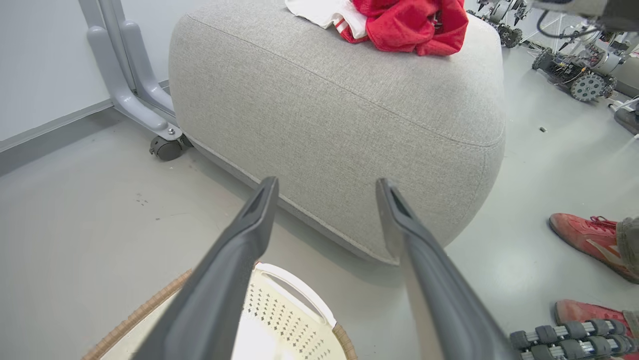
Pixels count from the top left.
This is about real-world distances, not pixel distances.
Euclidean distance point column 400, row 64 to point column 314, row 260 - 37.3 cm
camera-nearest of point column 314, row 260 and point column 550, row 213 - point column 314, row 260
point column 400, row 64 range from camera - 32.1 cm
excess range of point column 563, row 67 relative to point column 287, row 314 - 159.1 cm
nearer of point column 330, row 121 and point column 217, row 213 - point column 330, row 121
